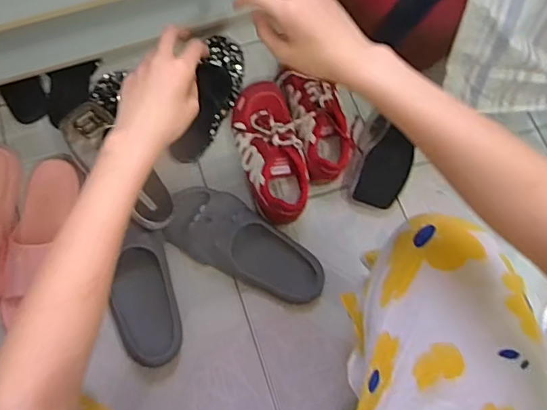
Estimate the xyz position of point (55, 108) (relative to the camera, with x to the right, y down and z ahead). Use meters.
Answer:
(-0.373, -0.165, 0.778)

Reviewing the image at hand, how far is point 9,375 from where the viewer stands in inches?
12.47

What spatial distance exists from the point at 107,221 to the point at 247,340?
45.9 centimetres

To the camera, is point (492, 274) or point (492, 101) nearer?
point (492, 274)

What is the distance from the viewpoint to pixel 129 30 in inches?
31.77

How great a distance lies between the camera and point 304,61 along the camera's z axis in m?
0.436

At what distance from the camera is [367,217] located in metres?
0.860

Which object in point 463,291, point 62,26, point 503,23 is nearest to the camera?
point 463,291

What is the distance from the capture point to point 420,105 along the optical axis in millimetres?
411

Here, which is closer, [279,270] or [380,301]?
[380,301]

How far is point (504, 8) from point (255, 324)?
1.826ft

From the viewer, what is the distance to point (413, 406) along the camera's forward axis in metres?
0.500

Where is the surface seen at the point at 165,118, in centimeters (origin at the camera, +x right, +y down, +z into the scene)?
(-9.6, -7.7, 41.8)

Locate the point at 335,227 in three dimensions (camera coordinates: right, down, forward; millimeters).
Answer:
(93, 29, 847)

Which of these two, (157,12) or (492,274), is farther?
(157,12)

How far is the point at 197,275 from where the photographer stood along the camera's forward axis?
2.596 feet

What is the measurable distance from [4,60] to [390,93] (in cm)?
62.2

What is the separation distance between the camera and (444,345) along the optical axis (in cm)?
49.9

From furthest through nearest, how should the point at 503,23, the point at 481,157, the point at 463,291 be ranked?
the point at 503,23 > the point at 463,291 > the point at 481,157

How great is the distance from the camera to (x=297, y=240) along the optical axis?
0.832 m

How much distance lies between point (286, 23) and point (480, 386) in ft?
1.157

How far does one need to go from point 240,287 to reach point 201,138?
245 mm

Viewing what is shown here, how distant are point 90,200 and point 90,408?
21.0 centimetres
